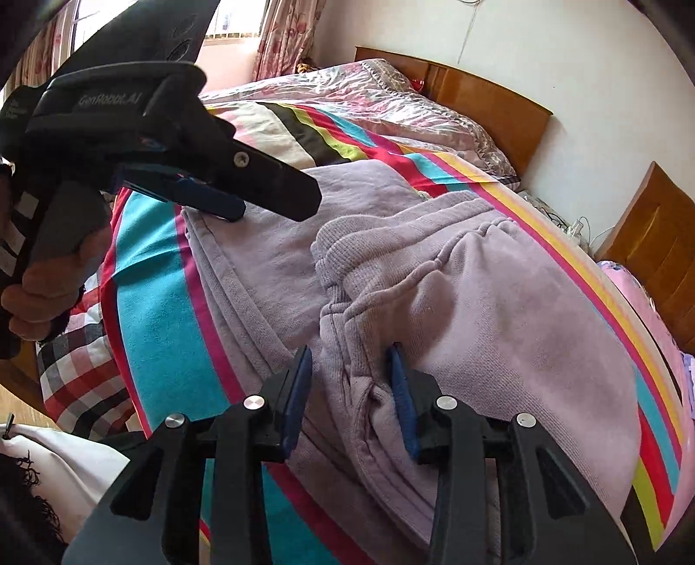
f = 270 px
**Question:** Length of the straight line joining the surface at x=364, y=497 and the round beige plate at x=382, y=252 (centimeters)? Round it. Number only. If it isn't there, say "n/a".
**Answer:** n/a

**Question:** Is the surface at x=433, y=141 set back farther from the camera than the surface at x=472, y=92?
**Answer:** No

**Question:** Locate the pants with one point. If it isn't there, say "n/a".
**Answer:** x=500, y=312

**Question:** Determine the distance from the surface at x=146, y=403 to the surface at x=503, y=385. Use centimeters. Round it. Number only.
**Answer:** 18

